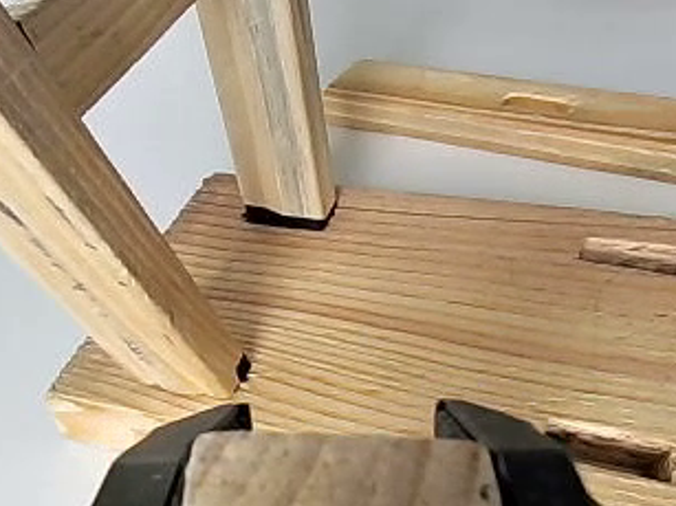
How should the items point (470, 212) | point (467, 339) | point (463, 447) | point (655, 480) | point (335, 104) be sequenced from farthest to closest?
point (335, 104) → point (470, 212) → point (467, 339) → point (655, 480) → point (463, 447)

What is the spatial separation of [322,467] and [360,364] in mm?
154

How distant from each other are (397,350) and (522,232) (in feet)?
0.25

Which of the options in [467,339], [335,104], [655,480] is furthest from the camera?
[335,104]

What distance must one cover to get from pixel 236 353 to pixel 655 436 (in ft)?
0.43

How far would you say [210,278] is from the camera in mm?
263

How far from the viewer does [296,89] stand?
0.26 meters

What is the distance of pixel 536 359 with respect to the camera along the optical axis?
216mm

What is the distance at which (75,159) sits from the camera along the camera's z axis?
153mm

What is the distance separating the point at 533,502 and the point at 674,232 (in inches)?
8.55

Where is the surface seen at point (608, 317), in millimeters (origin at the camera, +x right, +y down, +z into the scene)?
(91, 22, 226)

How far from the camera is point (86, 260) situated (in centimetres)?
16.7

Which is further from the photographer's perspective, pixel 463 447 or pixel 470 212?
pixel 470 212

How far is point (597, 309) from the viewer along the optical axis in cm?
23.0

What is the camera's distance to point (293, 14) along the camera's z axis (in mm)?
243

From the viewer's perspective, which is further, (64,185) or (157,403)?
(157,403)

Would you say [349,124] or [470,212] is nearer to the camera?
[470,212]

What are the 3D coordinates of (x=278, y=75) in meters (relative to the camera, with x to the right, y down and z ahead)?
(-0.021, -0.061, 0.252)

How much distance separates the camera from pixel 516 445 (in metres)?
0.07

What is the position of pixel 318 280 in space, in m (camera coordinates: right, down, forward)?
(-0.007, 0.011, 0.254)

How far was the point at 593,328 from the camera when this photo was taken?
223 mm

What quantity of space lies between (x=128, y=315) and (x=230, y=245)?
0.318 ft

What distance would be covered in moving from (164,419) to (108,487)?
5.95 inches
